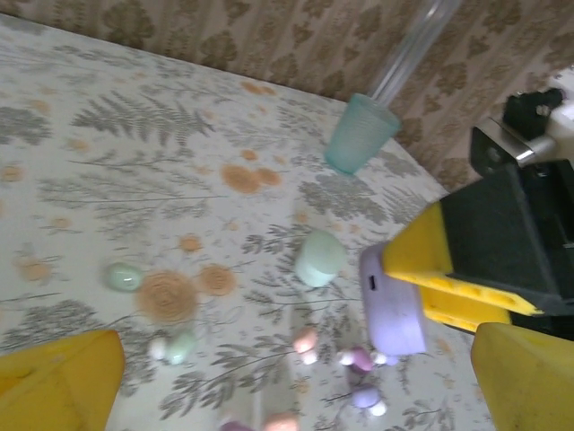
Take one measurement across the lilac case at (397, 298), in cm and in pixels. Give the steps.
Actual size ≈ 2.7 cm
Opposite edges: (363, 304), (419, 295)
Size in pixels = √((419 - 363)² + (304 - 295)²) = 57 px
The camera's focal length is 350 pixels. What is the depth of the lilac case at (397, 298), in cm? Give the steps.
Distance = focal length · actual size / size in pixels = 350 · 2.7 / 57 = 16.6 cm
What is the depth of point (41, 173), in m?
0.261
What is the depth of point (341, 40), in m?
0.684
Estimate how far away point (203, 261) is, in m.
0.275
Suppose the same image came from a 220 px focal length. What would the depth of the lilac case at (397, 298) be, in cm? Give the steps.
Distance = focal length · actual size / size in pixels = 220 · 2.7 / 57 = 10.4 cm
